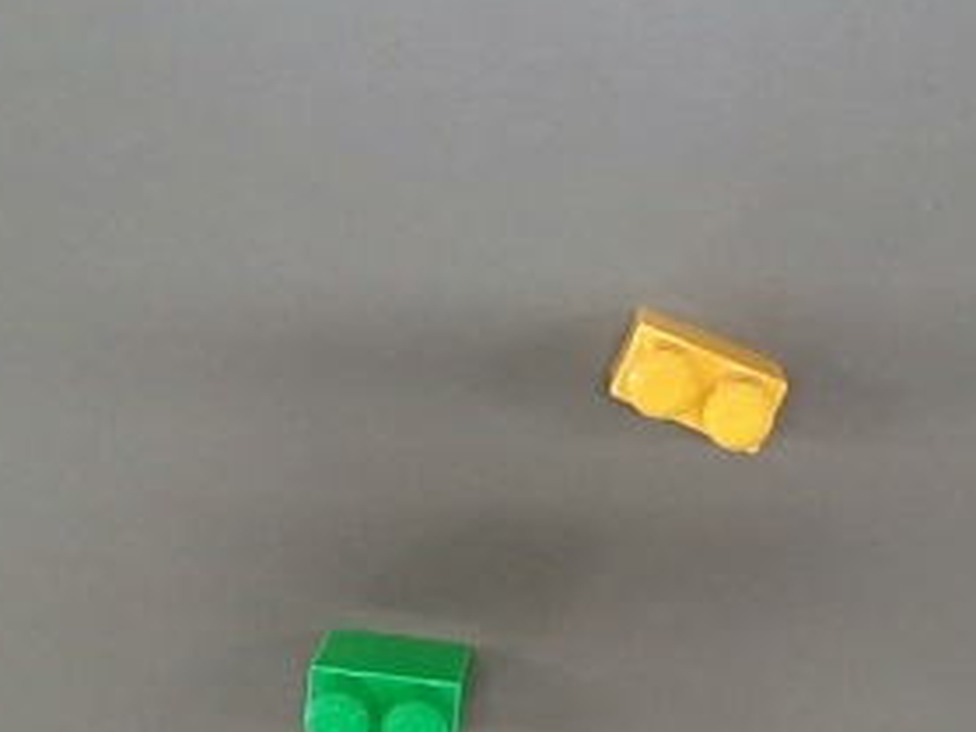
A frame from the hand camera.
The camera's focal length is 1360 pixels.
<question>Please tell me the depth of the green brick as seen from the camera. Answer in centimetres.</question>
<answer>about 55.0cm</answer>
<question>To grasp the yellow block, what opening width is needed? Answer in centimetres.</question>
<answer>about 3.5cm</answer>
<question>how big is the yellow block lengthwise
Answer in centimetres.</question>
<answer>about 6.3cm</answer>
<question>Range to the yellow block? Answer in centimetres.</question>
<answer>about 50.7cm</answer>
